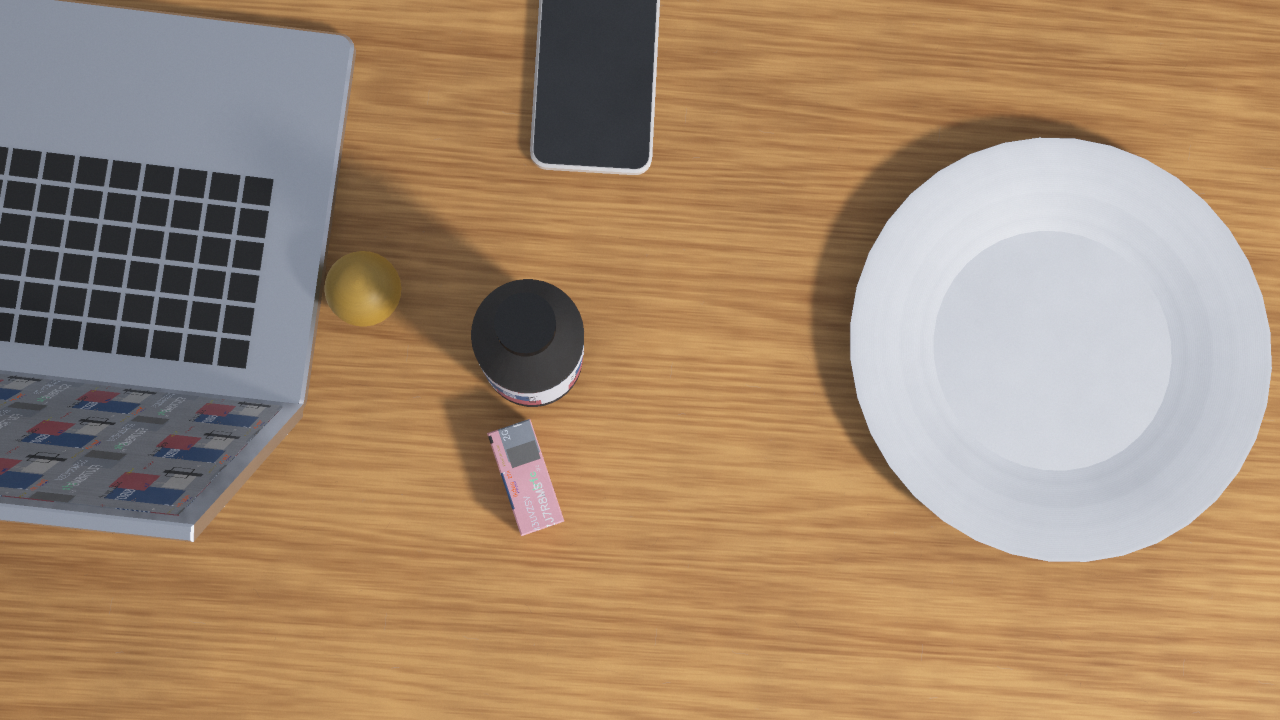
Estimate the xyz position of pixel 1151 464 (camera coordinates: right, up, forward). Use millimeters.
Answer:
(299, -61, 809)

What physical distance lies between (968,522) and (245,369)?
1.381ft

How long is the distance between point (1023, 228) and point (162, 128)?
0.51 m

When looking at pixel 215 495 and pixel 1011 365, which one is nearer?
pixel 215 495

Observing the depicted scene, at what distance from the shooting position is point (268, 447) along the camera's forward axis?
71.2cm

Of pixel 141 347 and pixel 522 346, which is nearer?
pixel 522 346

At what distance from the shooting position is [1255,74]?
85.1 centimetres

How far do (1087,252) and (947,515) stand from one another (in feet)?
0.60

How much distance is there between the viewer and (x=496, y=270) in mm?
813

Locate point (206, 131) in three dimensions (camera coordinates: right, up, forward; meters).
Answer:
(-0.251, 0.132, 0.802)

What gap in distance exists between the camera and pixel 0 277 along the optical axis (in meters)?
0.79

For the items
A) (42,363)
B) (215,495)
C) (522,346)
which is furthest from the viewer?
(42,363)

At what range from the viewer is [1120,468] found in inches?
31.89

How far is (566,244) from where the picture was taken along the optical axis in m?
0.82

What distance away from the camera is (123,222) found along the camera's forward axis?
794 mm

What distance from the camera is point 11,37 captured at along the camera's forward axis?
804 mm

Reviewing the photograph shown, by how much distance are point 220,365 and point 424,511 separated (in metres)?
0.14
